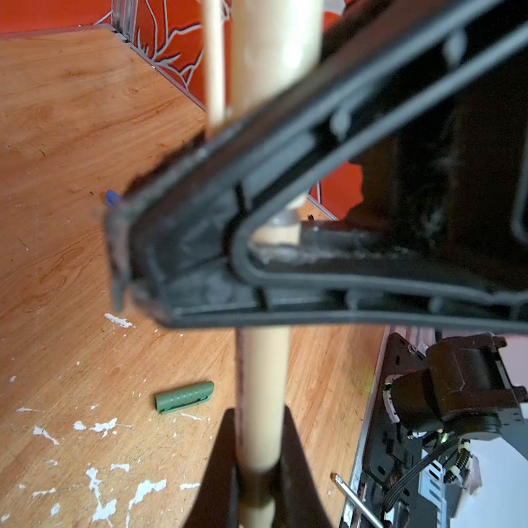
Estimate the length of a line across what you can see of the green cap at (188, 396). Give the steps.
True size ≈ 5.5 cm
Opposite edges: (155, 405), (213, 390)
Size in pixels = sqrt((213 - 155)^2 + (405 - 390)^2) = 60 px
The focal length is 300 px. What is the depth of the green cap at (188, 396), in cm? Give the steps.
Distance from the camera = focal length * true size / size in pixels = 300 * 5.5 / 60 = 27.5 cm
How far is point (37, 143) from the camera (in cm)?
37.4
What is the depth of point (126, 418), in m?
0.266
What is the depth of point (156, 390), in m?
0.288
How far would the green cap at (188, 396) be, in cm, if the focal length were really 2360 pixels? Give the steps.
Distance from the camera = focal length * true size / size in pixels = 2360 * 5.5 / 60 = 216.3 cm
